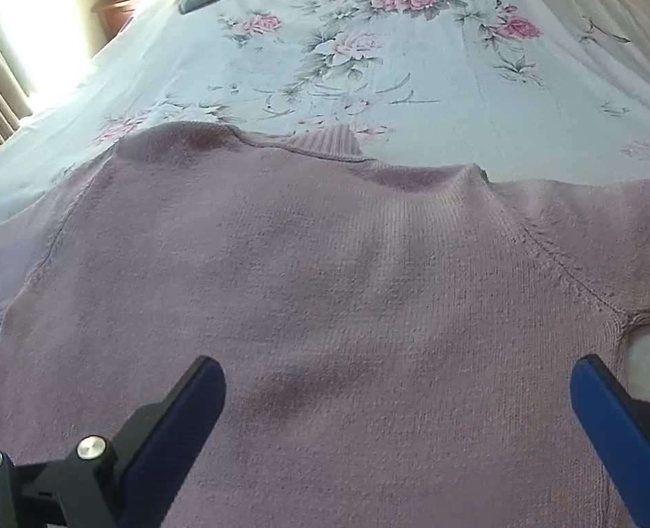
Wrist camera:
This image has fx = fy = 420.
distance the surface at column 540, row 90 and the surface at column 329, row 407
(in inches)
22.6 inches.
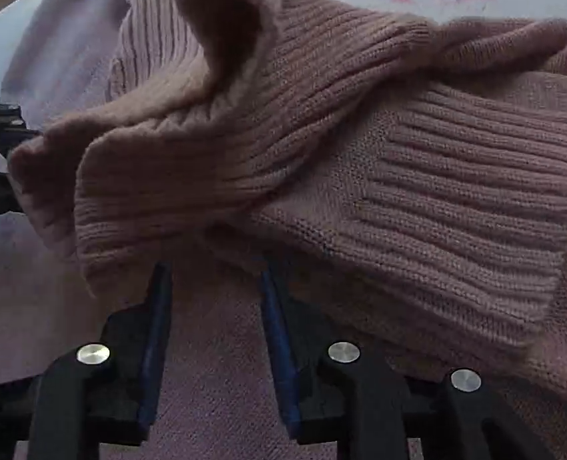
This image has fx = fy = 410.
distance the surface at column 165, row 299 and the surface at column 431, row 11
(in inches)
14.0 inches.
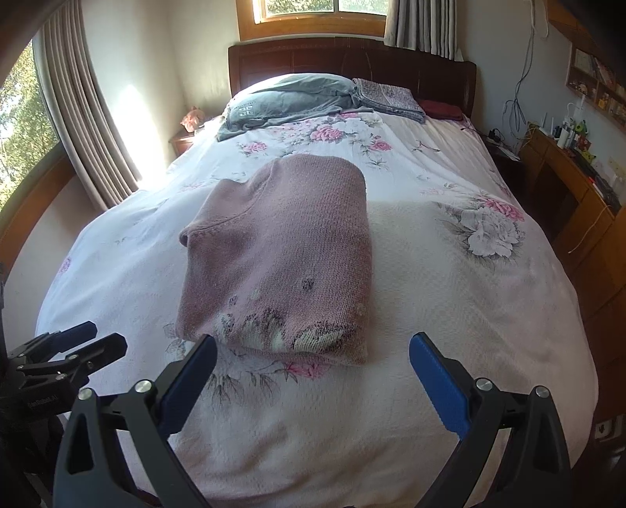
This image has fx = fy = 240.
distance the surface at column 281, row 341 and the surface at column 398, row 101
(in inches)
59.4 inches.
